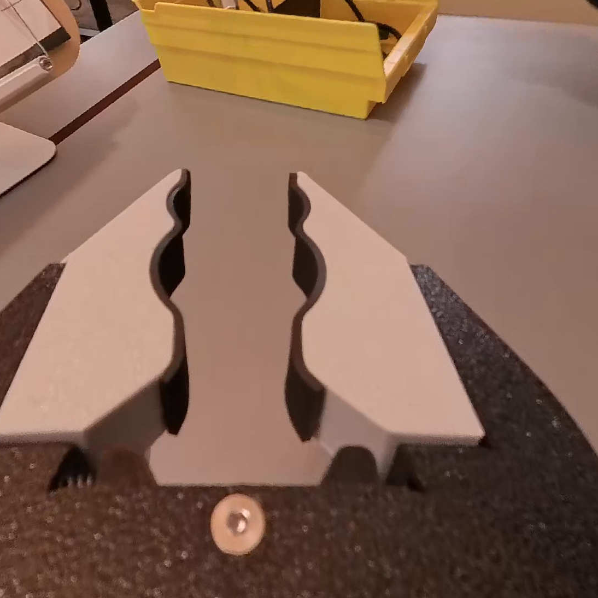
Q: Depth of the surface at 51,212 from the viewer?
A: about 37.2 cm
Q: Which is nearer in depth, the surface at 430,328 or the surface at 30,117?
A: the surface at 430,328
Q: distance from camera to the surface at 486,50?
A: about 53.0 cm
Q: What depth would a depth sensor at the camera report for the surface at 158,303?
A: about 8.3 cm
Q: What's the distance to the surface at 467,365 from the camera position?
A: about 8.1 cm
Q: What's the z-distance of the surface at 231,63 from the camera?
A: about 44.7 cm
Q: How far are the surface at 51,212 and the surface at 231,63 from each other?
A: about 25.1 cm
